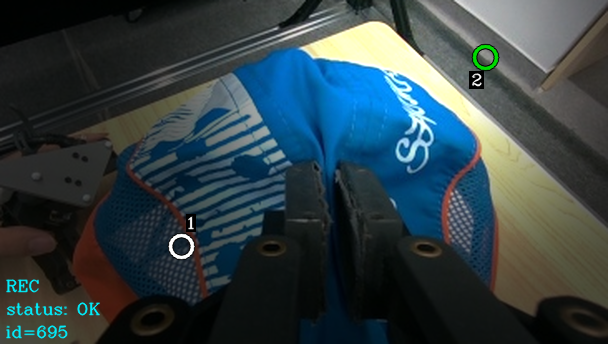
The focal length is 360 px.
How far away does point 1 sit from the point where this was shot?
0.14 m
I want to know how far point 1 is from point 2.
1.60 m
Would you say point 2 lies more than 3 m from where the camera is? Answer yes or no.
no
